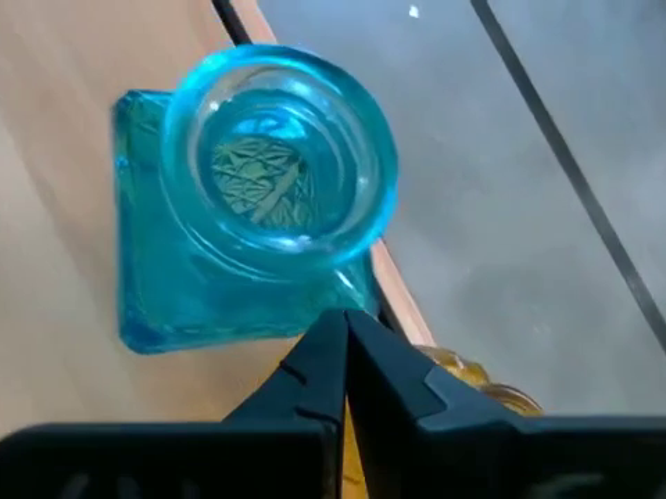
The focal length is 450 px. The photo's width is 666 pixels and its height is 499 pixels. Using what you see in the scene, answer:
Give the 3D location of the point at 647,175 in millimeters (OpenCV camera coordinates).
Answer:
(1141, -270, 1689)

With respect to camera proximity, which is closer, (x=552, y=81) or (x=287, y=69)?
(x=287, y=69)

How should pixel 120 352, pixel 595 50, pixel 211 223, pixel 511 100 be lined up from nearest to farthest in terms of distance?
1. pixel 211 223
2. pixel 120 352
3. pixel 511 100
4. pixel 595 50

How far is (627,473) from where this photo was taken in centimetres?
3.7

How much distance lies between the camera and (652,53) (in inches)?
73.28

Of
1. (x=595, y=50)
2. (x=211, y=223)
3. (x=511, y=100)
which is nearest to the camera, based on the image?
(x=211, y=223)

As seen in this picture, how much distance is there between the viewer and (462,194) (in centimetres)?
137.2

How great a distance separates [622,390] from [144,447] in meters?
1.71

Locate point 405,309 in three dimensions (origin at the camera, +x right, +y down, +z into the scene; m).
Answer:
(0.042, 0.035, 0.263)

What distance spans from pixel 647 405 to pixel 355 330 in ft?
5.70

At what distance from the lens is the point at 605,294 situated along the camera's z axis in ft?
4.88

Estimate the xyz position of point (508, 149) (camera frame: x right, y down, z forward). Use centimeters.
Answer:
(56.3, -32.4, 147.8)

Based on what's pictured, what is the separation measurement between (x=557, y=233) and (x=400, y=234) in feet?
1.86

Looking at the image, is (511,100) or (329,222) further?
(511,100)

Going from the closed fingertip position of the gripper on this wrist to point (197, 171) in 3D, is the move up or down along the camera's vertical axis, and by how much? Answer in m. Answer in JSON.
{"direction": "up", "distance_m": 0.038}

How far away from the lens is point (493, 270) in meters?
1.35

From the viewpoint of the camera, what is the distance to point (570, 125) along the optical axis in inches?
63.22

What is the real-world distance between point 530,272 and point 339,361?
1.45 m

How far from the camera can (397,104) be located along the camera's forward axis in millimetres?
1364

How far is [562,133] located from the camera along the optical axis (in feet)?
5.19

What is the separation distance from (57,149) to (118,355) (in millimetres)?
91

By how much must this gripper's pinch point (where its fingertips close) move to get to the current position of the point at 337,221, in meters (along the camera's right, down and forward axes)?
(-0.003, -0.026, 0.013)

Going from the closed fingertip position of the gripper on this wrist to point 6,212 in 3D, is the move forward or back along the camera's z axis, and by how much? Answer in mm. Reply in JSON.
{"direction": "forward", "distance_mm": 63}

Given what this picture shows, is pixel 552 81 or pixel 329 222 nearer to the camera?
pixel 329 222

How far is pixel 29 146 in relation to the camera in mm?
180

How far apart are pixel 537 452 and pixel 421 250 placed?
49.72 inches

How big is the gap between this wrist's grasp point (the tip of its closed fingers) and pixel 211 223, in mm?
43
